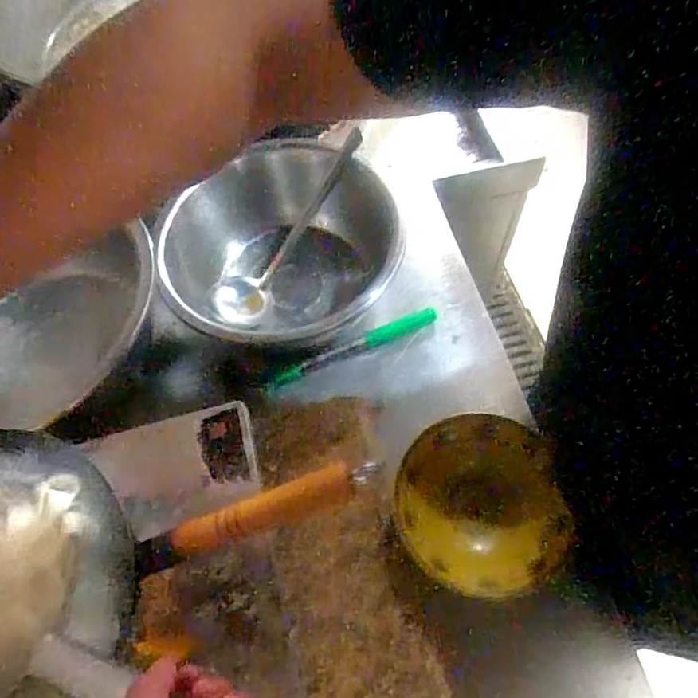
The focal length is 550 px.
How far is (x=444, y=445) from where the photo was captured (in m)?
0.644

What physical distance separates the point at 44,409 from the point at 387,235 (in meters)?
0.628

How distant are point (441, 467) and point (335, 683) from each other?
0.250m

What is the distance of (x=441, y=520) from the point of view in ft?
2.087

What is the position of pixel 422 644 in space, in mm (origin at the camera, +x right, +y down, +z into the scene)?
(77, 310, 582)

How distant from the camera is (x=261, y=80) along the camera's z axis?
1.755 ft

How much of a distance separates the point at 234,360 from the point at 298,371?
0.087m

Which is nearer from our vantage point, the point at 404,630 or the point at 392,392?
the point at 404,630

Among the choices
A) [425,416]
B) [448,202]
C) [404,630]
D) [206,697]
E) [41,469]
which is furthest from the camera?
[448,202]

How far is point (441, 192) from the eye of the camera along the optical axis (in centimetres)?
102.9

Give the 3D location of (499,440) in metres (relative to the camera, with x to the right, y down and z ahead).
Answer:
(0.173, 0.105, 0.637)

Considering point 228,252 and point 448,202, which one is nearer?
point 228,252

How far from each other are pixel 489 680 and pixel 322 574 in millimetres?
206

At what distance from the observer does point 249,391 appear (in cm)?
73.9

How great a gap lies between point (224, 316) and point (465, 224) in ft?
1.899

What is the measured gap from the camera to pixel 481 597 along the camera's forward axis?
23.36 inches

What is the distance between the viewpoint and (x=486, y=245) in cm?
120.9

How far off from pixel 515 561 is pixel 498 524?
0.136ft

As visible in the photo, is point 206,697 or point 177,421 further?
point 177,421

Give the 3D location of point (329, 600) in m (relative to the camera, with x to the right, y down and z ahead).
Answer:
(-0.021, 0.270, 0.596)

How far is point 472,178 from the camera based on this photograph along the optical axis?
1.028 metres

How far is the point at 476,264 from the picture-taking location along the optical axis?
4.092ft

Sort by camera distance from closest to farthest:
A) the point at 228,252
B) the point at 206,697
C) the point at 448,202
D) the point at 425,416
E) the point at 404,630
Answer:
the point at 206,697 < the point at 404,630 < the point at 425,416 < the point at 228,252 < the point at 448,202
